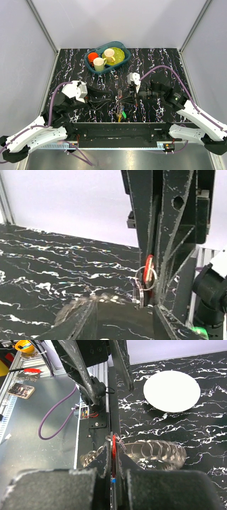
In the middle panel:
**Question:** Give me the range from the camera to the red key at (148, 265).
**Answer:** 18.3 cm

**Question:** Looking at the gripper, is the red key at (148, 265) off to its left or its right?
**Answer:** Right

